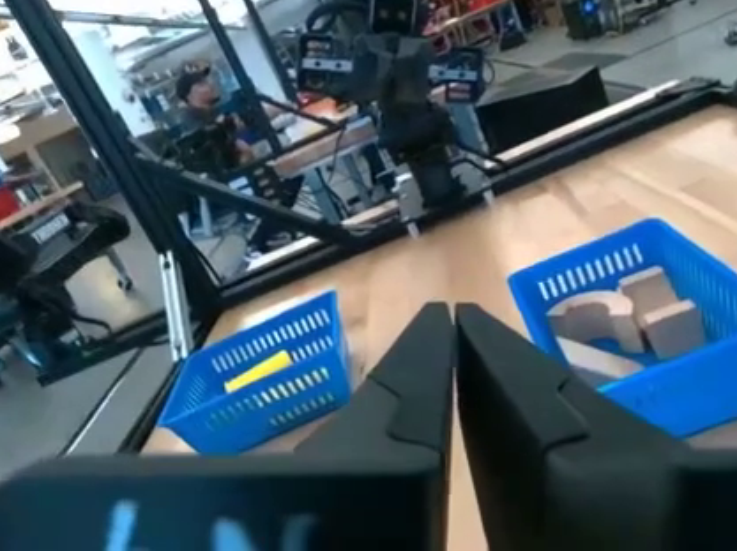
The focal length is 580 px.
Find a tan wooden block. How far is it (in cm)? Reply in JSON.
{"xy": [672, 324], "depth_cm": 33.6}
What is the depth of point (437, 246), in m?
0.675
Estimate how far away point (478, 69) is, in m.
0.584
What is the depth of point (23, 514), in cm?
3.5
